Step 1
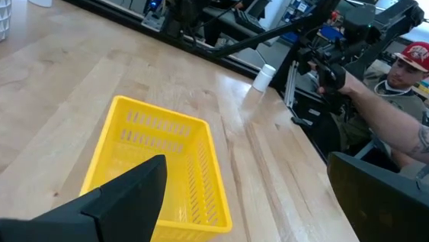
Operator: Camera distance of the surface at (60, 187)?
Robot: about 0.224 meters
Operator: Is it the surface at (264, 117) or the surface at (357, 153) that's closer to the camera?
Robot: the surface at (264, 117)
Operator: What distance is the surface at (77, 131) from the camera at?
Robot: about 0.286 meters
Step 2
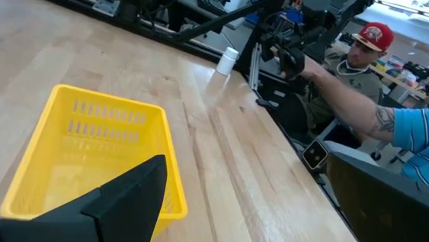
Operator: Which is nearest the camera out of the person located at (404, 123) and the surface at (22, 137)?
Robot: the surface at (22, 137)
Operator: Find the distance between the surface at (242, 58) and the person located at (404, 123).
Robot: about 0.468 meters
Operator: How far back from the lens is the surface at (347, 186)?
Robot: about 0.090 meters
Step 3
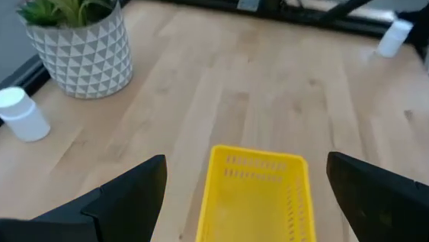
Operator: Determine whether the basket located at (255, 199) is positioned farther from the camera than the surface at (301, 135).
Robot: no
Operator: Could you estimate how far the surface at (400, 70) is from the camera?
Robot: about 0.513 meters
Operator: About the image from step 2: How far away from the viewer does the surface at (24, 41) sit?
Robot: about 0.398 meters
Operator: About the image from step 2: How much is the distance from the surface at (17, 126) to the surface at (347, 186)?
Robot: about 0.307 meters
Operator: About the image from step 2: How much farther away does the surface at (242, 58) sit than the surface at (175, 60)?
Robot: about 0.145 meters
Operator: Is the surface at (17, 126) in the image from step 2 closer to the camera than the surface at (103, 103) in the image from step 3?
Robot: yes
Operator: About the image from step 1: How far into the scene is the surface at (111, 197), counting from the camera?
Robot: about 0.069 meters
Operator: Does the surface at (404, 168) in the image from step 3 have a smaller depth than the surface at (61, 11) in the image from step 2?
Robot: yes
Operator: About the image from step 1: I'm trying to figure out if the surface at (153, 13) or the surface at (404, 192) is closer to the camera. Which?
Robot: the surface at (404, 192)
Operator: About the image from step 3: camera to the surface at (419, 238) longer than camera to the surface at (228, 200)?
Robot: no
